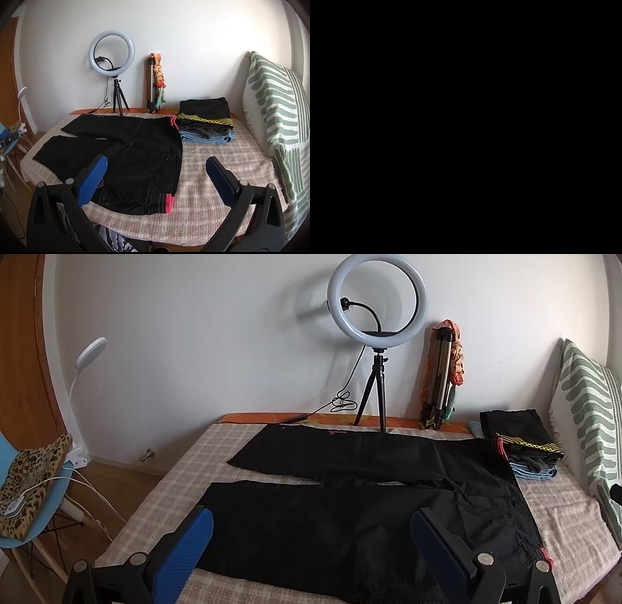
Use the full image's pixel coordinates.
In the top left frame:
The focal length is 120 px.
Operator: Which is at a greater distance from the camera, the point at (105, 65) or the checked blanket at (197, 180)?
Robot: The point at (105, 65) is the more distant one.
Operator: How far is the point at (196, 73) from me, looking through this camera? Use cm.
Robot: The point at (196, 73) sits about 58.9 centimeters away.
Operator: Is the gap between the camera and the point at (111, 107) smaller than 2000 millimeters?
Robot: Yep.
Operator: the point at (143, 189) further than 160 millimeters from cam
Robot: Yep.
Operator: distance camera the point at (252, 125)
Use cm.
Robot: That's 45.9 centimeters.
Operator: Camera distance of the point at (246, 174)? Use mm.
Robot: About 279 millimeters.
